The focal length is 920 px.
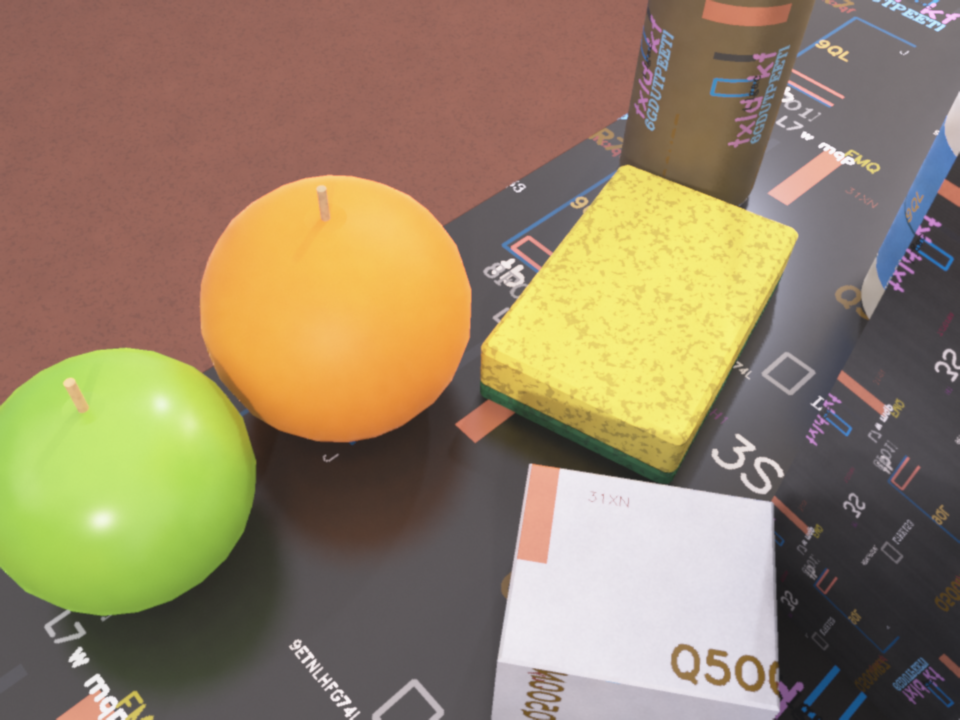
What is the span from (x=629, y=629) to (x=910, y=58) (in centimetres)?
33.9

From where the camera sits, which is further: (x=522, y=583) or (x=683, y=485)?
(x=683, y=485)

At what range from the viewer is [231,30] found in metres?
1.631

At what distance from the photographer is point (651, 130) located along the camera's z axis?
331mm

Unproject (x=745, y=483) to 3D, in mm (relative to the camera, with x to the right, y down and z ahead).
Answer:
(81, 38, 282)

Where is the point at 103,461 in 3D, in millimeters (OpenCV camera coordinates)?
(-86, 23, 210)

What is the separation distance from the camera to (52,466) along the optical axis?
0.687ft

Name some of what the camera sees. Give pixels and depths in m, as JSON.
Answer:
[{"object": "box", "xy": [638, 604], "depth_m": 0.212}]

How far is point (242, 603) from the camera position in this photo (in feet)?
0.834

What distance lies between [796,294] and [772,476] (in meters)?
0.080

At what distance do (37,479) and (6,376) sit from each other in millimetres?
1057

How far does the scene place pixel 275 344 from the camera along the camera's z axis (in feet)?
0.780

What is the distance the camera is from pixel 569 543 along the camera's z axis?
0.221 metres

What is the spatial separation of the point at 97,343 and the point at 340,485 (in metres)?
1.012

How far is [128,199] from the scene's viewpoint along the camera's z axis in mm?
1353

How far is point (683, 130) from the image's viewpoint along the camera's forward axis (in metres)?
0.321

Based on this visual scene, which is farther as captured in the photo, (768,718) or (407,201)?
(407,201)

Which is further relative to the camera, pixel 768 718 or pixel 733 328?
pixel 733 328
